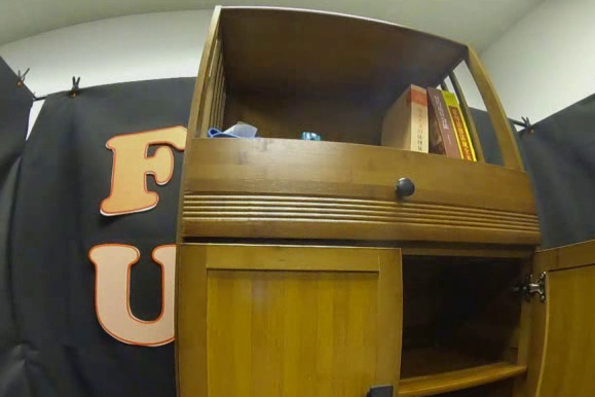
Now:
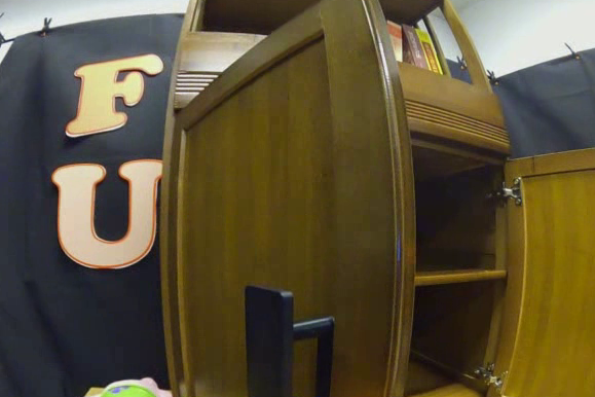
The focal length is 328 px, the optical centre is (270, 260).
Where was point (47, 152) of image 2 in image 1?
[84, 226]
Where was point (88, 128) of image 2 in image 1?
[122, 207]
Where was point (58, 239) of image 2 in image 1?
[96, 314]
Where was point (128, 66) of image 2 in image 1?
[158, 139]
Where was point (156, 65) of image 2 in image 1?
[183, 139]
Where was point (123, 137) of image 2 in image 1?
[155, 218]
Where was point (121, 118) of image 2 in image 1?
[153, 198]
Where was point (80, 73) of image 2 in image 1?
[112, 145]
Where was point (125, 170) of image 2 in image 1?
[158, 253]
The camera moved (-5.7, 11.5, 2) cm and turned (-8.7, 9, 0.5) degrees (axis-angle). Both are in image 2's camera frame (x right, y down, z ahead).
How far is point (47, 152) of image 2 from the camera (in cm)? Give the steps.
In image 1: (84, 226)
Lens distortion: too large to triangulate
Depth by eye ≈ 70.3 cm
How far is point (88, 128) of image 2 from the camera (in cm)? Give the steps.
In image 1: (122, 207)
Lens distortion: too large to triangulate
Depth by eye ≈ 72.5 cm
